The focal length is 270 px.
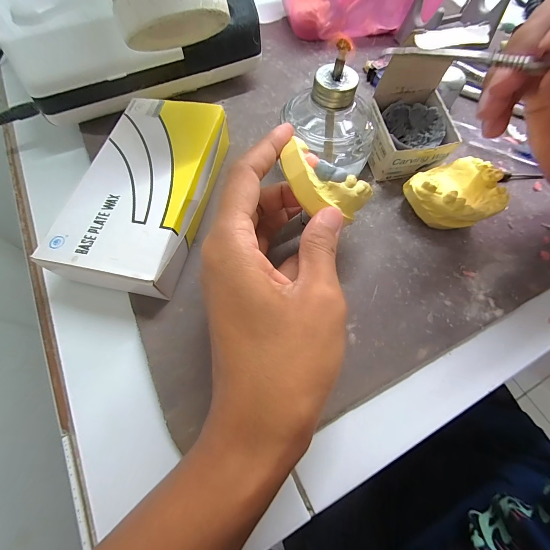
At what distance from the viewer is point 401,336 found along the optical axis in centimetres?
17.6

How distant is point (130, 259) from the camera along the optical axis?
0.520 ft

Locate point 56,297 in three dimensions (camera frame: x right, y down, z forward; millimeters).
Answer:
(-149, 15, 184)

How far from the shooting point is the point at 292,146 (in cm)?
14.4

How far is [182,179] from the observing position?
18.2cm

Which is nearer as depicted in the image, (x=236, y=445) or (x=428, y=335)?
(x=236, y=445)

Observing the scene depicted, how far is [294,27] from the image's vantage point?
30.7cm

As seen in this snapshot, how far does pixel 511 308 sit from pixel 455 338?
4.9 cm

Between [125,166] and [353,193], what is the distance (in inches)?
6.17

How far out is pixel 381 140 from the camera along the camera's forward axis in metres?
0.205

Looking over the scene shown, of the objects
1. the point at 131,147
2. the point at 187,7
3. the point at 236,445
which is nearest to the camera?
the point at 236,445

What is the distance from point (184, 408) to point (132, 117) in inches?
8.45

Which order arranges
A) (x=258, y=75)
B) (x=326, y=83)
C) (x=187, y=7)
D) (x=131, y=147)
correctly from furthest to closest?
1. (x=258, y=75)
2. (x=131, y=147)
3. (x=326, y=83)
4. (x=187, y=7)

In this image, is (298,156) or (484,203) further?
(484,203)

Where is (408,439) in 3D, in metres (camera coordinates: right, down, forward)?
(0.077, 0.095, 0.157)

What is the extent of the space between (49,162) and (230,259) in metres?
0.231

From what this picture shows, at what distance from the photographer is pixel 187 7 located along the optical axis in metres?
0.134

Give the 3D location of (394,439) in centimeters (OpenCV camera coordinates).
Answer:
(7.0, 9.6, 15.8)

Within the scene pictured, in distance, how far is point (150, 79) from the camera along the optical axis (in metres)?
0.225

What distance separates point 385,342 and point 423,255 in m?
0.074

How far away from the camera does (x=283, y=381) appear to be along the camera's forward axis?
99 mm

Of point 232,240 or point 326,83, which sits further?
point 326,83

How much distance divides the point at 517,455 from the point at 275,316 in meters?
0.415
